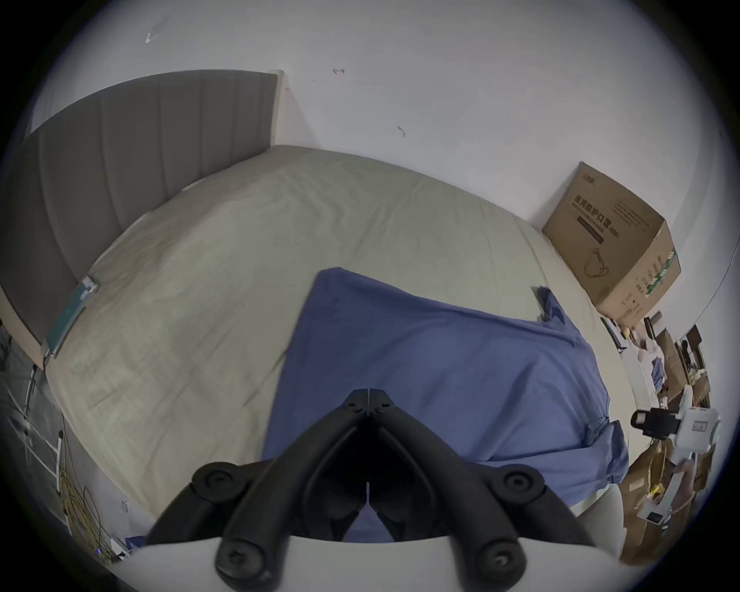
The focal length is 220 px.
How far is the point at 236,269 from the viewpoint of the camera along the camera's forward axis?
0.276 m

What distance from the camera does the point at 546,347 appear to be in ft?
1.015

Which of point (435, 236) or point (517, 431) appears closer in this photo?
point (517, 431)

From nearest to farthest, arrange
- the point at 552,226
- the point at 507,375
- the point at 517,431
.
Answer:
1. the point at 517,431
2. the point at 507,375
3. the point at 552,226

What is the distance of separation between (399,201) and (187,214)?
527 mm

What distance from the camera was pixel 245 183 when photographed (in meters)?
0.467

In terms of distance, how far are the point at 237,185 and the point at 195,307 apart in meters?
0.400

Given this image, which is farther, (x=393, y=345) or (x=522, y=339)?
(x=522, y=339)

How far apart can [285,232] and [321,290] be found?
6.04 inches

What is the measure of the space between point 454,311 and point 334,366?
0.621 feet

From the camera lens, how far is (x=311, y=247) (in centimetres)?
34.4

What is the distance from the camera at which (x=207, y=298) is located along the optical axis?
0.232 m

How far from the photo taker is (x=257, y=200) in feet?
1.362

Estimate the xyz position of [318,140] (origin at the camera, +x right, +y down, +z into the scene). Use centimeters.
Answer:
(-23.8, -71.8, 82.2)

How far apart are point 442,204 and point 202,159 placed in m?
0.767

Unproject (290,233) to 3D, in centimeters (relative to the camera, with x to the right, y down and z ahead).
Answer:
(-13.9, -11.1, 35.7)

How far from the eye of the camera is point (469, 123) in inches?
27.05

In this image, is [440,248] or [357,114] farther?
[357,114]

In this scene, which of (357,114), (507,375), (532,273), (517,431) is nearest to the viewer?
(517,431)

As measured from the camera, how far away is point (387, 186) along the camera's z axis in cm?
62.4

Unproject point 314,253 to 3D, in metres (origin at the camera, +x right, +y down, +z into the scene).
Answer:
(-0.088, -0.068, 0.336)

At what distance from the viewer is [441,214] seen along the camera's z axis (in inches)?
22.88

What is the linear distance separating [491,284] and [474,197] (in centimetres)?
67.5
